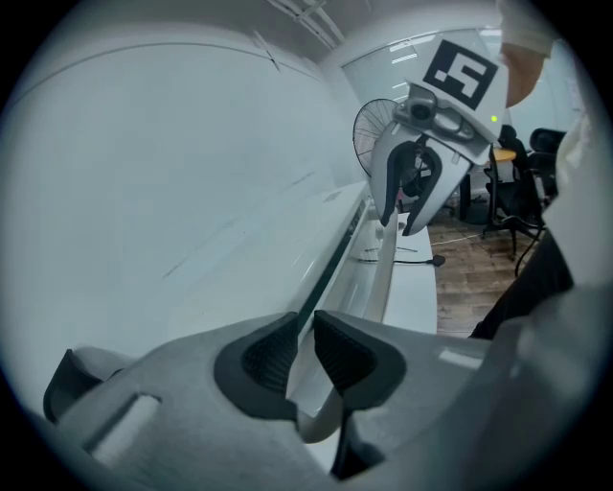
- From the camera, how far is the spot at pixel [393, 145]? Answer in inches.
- 4.7 in.
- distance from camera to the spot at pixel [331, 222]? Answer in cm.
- 19.5 cm.
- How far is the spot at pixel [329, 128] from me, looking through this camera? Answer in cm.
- 125.7 cm.
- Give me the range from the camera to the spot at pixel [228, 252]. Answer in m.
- 0.504 m.
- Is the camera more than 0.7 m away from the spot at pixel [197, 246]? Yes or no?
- No.
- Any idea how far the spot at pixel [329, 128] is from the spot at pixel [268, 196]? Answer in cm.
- 118.8 cm.
